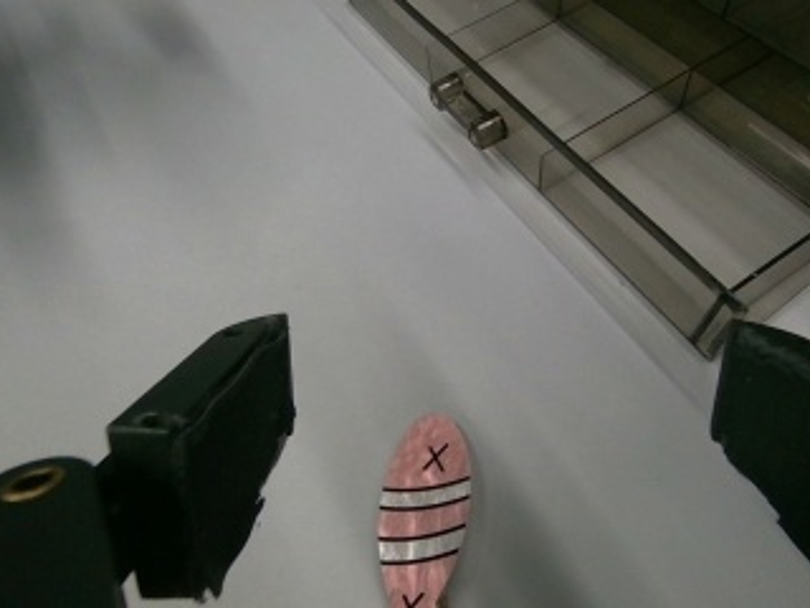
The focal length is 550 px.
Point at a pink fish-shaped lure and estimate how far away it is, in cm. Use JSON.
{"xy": [426, 480], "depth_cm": 14.3}
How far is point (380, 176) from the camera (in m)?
0.204
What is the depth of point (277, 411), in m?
0.085
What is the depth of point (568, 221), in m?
0.186
